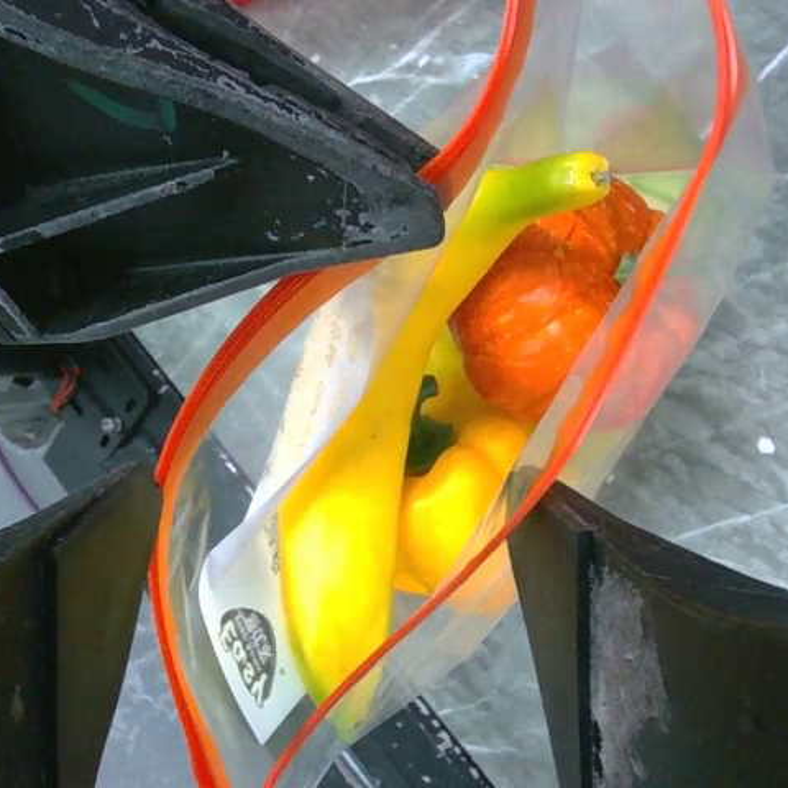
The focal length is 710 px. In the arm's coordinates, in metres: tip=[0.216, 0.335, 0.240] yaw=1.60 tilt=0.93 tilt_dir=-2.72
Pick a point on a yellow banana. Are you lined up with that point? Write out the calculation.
Yellow banana: pixel (340, 508)
Where the gripper would land if lowered vertically: (444, 446)
Gap right in the picture ~ -0.017 m
Gap up in the picture ~ -0.013 m
Picture right, in the arm's axes = (cos(yaw), sin(yaw)) = (cos(1.60), sin(1.60)) = (-0.029, 1.000)
Picture up, in the arm's axes = (-sin(yaw), cos(yaw)) = (-1.000, -0.029)
Move = gap right * picture right + gap up * picture up = -0.017 * (-0.029, 1.000) + (-0.013) * (-1.000, -0.029) = (0.013, -0.017) m
Goal = tip + move = (0.216, 0.335) + (0.013, -0.017) = (0.229, 0.318) m
Distance to move = sqrt(0.013**2 + (-0.017)**2) = 0.021 m
Lined up (within 0.02 m)? 0.021 >= 0.02, so no
